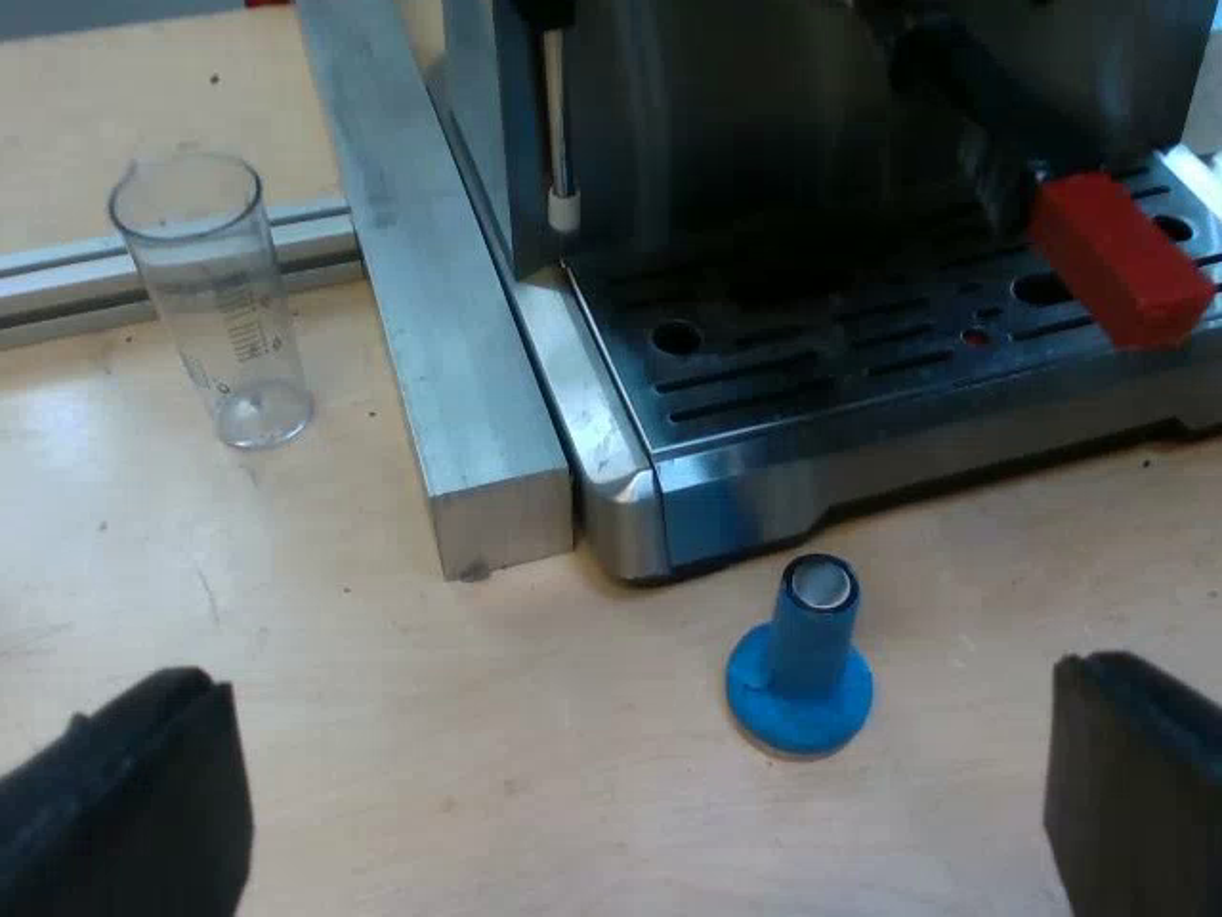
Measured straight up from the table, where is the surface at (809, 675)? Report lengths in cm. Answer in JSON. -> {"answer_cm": 3.4}
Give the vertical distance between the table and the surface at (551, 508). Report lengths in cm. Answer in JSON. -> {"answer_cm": 3.1}
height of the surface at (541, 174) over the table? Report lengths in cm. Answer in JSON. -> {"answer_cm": 9.9}
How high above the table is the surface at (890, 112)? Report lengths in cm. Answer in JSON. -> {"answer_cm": 9.7}
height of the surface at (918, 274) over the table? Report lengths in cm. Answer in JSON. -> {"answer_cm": 5.4}
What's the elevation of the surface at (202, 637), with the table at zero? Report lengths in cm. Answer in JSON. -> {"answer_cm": 0.0}
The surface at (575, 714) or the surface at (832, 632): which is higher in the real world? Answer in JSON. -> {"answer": "surface at (832, 632)"}
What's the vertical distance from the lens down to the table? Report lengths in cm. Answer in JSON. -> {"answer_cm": 36.4}
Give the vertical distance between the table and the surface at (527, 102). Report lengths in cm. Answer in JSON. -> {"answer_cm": 12.8}
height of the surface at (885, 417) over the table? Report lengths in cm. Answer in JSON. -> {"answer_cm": 5.3}
